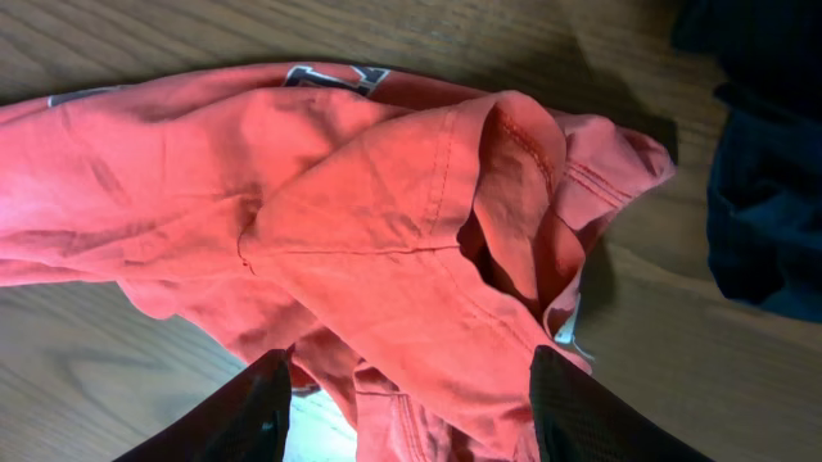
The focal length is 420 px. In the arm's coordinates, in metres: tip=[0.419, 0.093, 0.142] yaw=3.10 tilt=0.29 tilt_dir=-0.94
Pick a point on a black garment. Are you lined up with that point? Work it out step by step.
Black garment: pixel (760, 34)
Spot straight below the gripper: (445, 267)
Gap right in the picture ≈ 0.115 m
Gap up in the picture ≈ 0.095 m
Picture right, in the arm's axes = (cos(yaw), sin(yaw)) = (cos(3.10), sin(3.10)) = (-0.999, 0.042)
Picture up, in the arm's axes = (-sin(yaw), cos(yaw)) = (-0.042, -0.999)
Move = gap right * picture right + gap up * picture up = 0.115 * (-0.999, 0.042) + 0.095 * (-0.042, -0.999) = (-0.119, -0.090) m
Target = tip + move = (0.419, 0.093) + (-0.119, -0.090) = (0.300, 0.003) m
Length of the move = sqrt((-0.119)^2 + (-0.090)^2) = 0.149 m
Lined up (within 0.02 m)? 0.149 >= 0.02, so no
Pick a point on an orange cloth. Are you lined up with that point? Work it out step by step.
Orange cloth: pixel (357, 222)
Spot straight below the gripper: (445, 267)
Gap right in the picture ≈ -0.042 m
Gap up in the picture ≈ 0.016 m
Picture right, in the arm's axes = (cos(yaw), sin(yaw)) = (cos(3.10), sin(3.10)) = (-0.999, 0.042)
Picture up, in the arm's axes = (-sin(yaw), cos(yaw)) = (-0.042, -0.999)
Move = gap right * picture right + gap up * picture up = -0.042 * (-0.999, 0.042) + 0.016 * (-0.042, -0.999) = (0.041, -0.018) m
Target = tip + move = (0.419, 0.093) + (0.041, -0.018) = (0.460, 0.075) m
Length of the move = sqrt(0.041^2 + (-0.018)^2) = 0.045 m
Lined up (within 0.02 m)? 0.045 >= 0.02, so no
